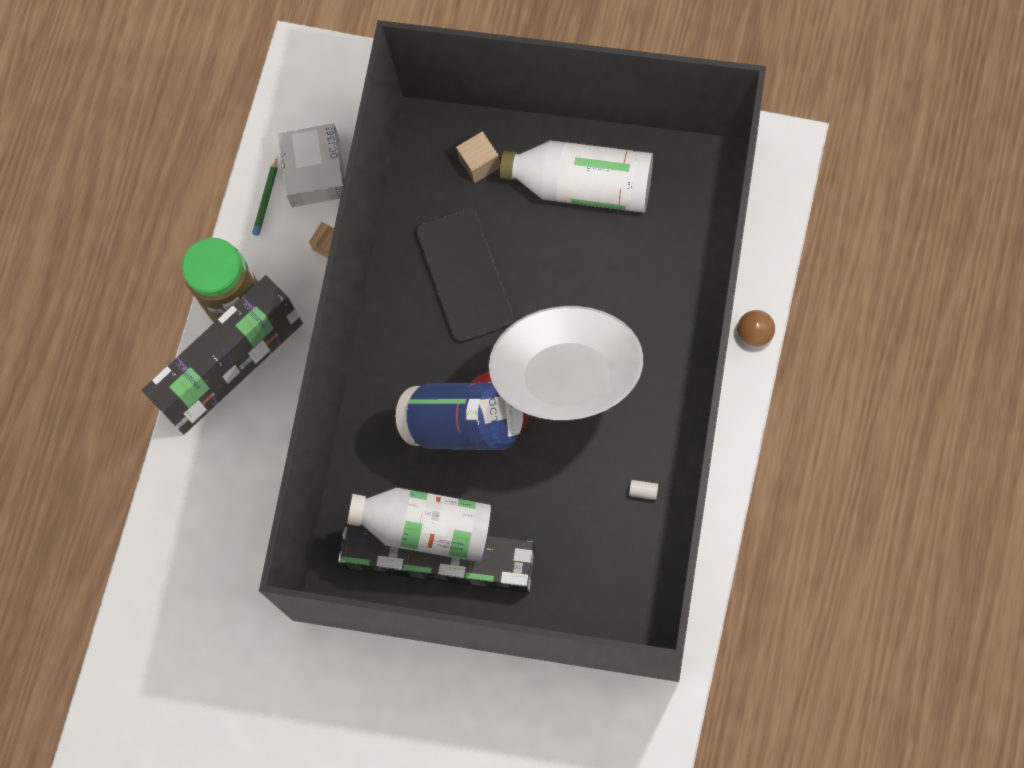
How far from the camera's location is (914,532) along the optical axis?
2515 millimetres

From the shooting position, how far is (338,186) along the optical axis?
2.00 metres

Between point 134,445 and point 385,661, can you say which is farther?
point 134,445

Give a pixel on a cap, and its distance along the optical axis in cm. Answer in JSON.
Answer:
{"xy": [643, 489], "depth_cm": 189.4}

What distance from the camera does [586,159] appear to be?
1.95 meters

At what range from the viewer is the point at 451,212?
2016 millimetres

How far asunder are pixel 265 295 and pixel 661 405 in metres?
0.43

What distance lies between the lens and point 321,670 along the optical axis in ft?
6.18

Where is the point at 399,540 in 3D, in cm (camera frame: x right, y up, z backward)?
(-11.0, -15.3, -181.5)

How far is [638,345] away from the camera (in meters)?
1.82

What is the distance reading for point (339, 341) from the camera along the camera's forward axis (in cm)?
191.0

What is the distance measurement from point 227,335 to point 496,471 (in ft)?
1.02

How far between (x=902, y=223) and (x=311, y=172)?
1.00 metres

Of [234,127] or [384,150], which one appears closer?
[384,150]

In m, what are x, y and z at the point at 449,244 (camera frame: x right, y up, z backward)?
(-0.067, 0.150, -1.997)

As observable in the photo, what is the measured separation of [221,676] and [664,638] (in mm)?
453

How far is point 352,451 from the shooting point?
1.95m

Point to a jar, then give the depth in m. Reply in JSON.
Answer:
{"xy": [216, 275], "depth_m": 1.888}

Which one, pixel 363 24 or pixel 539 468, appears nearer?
pixel 539 468
